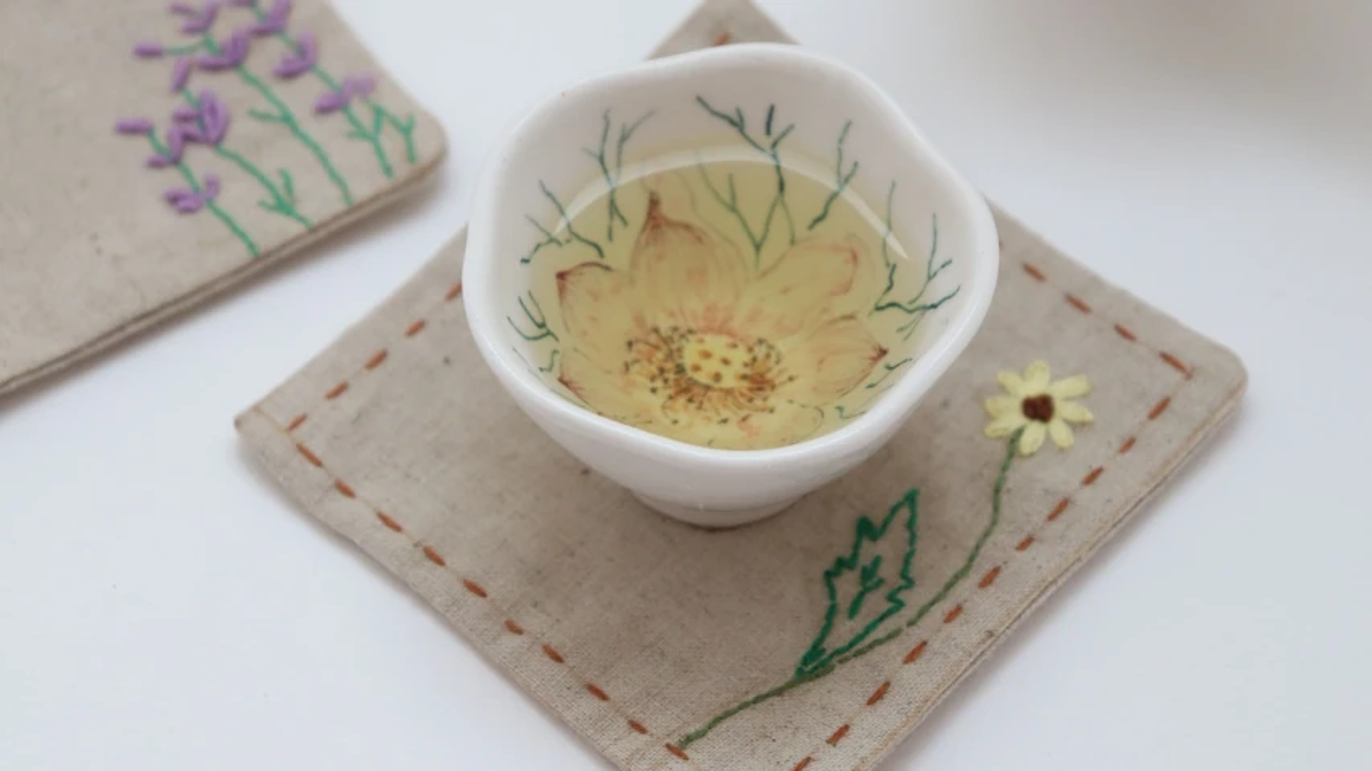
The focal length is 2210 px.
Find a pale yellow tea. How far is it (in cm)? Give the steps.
Pixel: (721, 300)
Edge pixels: (531, 284), (907, 316)
Size in pixels = √((907 − 531)² + (316 − 284)²) = 377 px
Actual size ≈ 5.5 cm
Depth = focal length × actual size ÷ size in pixels = 2210 × 5.5 ÷ 377 = 32.2 cm
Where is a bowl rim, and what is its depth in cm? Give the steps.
Pixel: (684, 449)
Edge pixels: (462, 271), (993, 280)
Size in pixels = √((993 − 462)² + (280 − 271)²) = 531 px
Actual size ≈ 7.0 cm
Depth = focal length × actual size ÷ size in pixels = 2210 × 7.0 ÷ 531 = 29.1 cm
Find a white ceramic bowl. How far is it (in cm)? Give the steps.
Pixel: (739, 123)
Edge pixels: (464, 267), (994, 253)
Size in pixels = √((994 − 464)² + (267 − 253)²) = 530 px
Actual size ≈ 7.5 cm
Depth = focal length × actual size ÷ size in pixels = 2210 × 7.5 ÷ 530 = 31.3 cm
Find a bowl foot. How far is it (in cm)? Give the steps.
Pixel: (714, 514)
Edge pixels: (634, 496), (798, 499)
Size in pixels = √((798 − 634)² + (499 − 496)²) = 164 px
Actual size ≈ 2.3 cm
Depth = focal length × actual size ÷ size in pixels = 2210 × 2.3 ÷ 164 = 31.0 cm
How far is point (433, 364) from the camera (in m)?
0.334
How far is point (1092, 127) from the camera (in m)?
0.363
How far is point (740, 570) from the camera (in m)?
0.316
